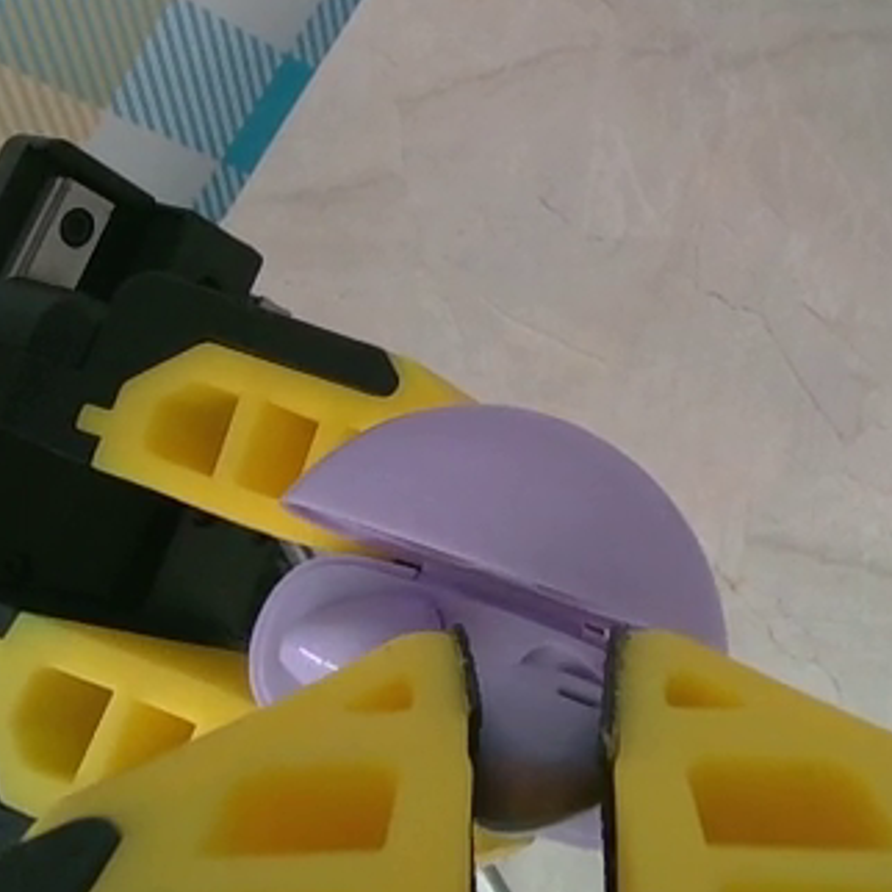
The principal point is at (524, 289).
What is the position of the lid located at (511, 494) expressed in the camera frame? Axes: x forward, y right, z up. Answer in cm. Answer: [10.6, -0.1, -2.0]
